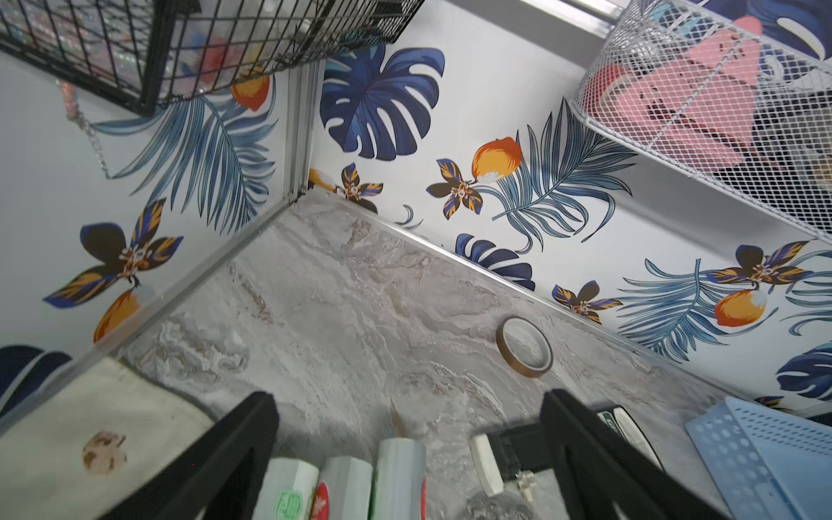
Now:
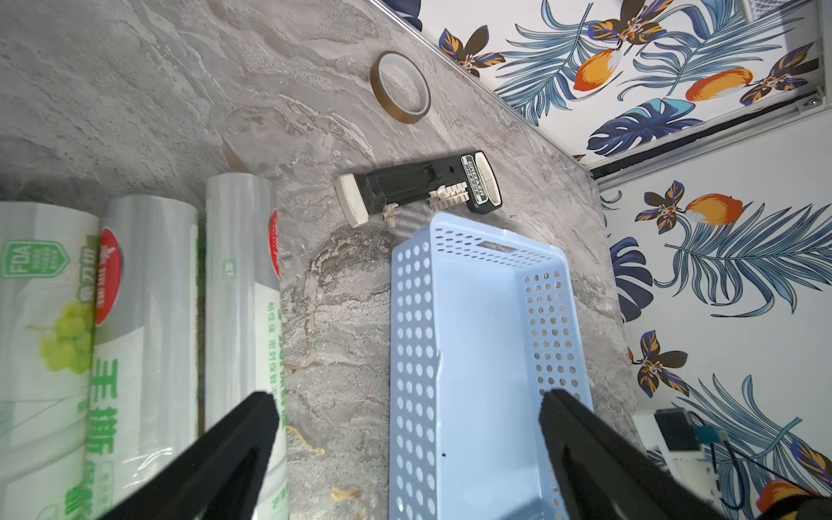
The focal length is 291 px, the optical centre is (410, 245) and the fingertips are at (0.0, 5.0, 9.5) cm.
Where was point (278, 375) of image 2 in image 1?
out of view
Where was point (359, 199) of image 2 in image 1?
[493, 465]
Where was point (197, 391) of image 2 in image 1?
out of view
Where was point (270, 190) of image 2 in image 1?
[423, 454]
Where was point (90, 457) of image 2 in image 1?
out of view
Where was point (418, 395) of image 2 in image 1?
out of view
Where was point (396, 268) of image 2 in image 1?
out of view
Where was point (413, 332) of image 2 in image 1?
out of view
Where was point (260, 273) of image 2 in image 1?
out of view
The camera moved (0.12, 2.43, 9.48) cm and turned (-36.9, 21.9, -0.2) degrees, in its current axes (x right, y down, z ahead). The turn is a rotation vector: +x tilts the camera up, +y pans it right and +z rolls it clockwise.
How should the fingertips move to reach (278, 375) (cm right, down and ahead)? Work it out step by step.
In image 1: out of view, so can't triangulate
Depth by eye ≈ 20.3 cm
Right of the camera ≈ -9.2 cm
Down from the camera ≈ 8.5 cm
Offset = (right, down, depth) - fingertips = (-9.2, 8.5, 20.3) - (0.0, 5.0, 9.5) = (-9.2, 3.5, 10.8) cm
Between the fingers? no
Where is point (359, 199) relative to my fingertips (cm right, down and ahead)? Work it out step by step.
In image 1: (493, 465)
Lens distortion: small, but non-square pixels can throw off triangulation
Depth by eye ≈ 30.6 cm
Right of the camera ≈ -5.4 cm
Down from the camera ≈ -4.5 cm
Offset = (right, down, depth) - fingertips = (-5.4, -4.5, 30.6) - (0.0, 5.0, 9.5) = (-5.4, -9.5, 21.1) cm
Between the fingers? no
